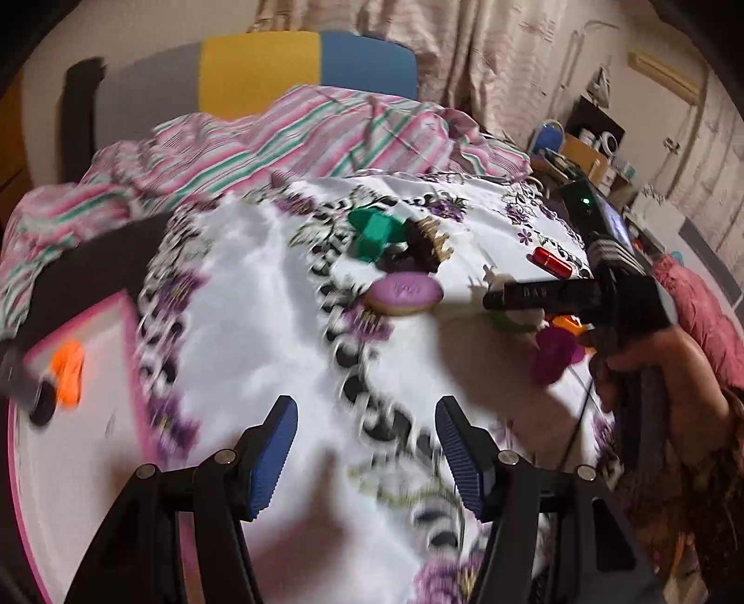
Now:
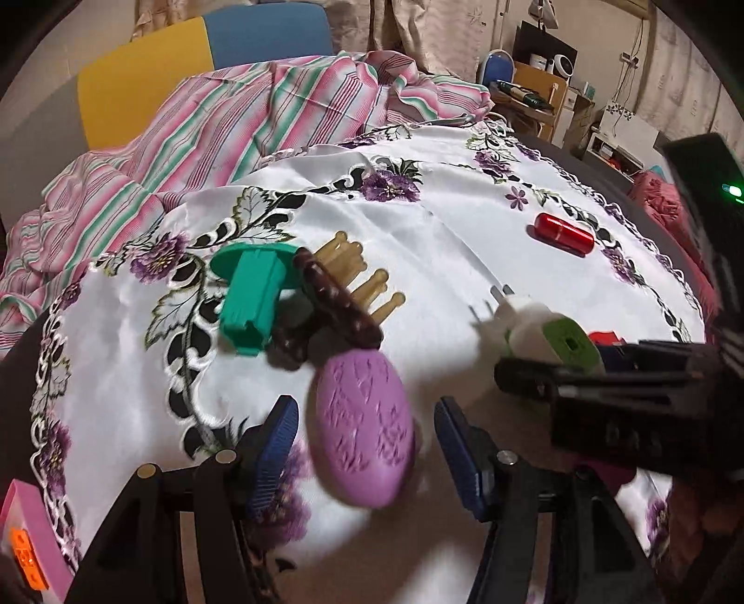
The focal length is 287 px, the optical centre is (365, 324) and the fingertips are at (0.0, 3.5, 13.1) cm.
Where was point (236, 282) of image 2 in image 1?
[371, 224]
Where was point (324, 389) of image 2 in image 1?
[401, 282]
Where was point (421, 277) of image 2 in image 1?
[456, 257]
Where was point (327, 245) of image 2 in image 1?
[423, 219]
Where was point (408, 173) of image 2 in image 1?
[458, 206]
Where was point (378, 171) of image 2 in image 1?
[441, 199]
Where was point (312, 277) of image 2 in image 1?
[418, 227]
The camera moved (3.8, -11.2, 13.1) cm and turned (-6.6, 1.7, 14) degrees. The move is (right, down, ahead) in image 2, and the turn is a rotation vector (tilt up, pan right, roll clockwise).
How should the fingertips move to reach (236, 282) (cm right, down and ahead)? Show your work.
In image 1: (371, 224)
Lens distortion: too large to triangulate
Depth ≈ 14.1 cm
Right of the camera ≈ -6.9 cm
Down from the camera ≈ -2.3 cm
From the fingertips = (right, down, depth) - fingertips = (-6.9, -2.3, 14.1) - (0.0, 3.5, 13.1) = (-6.9, -5.8, 1.0) cm
Between the fingers? no
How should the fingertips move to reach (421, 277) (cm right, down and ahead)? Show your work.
In image 1: (456, 257)
Lens distortion: too large to triangulate
Depth ≈ 19.4 cm
Right of the camera ≈ 3.9 cm
Down from the camera ≈ -3.3 cm
From the fingertips = (right, down, depth) - fingertips = (3.9, -3.3, 19.4) - (0.0, 3.5, 13.1) = (3.9, -6.8, 6.3) cm
Between the fingers? no
